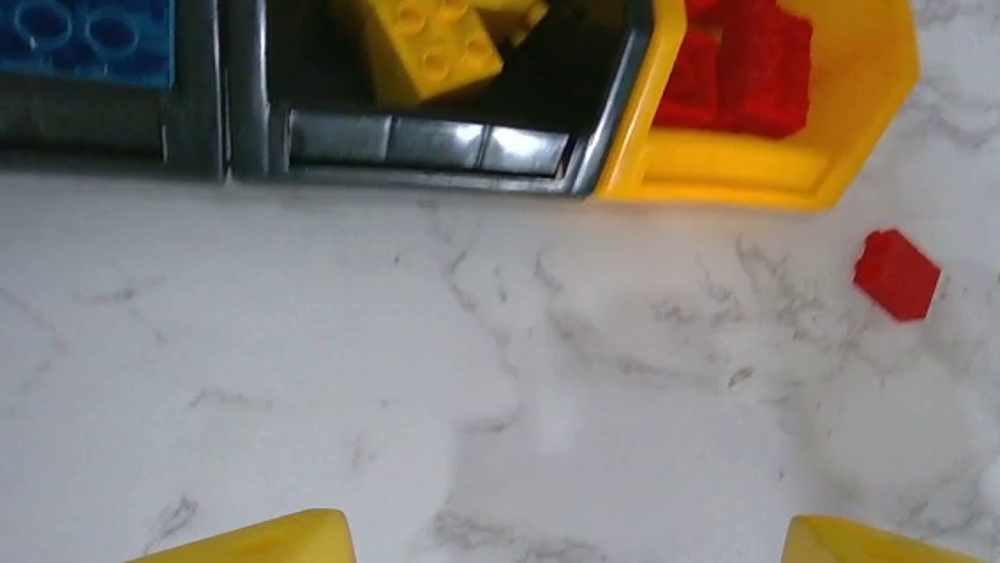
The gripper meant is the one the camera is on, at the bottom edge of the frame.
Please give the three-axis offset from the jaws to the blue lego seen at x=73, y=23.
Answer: left 14.2 cm, up 5.4 cm, forward 14.1 cm
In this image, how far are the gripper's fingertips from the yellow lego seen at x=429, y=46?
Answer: around 17.8 cm
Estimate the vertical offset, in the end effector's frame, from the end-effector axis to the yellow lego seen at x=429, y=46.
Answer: up 4.4 cm
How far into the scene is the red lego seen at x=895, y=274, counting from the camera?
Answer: around 33.9 cm
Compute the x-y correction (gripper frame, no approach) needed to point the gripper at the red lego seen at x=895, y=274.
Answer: right 15.9 cm, down 6.9 cm
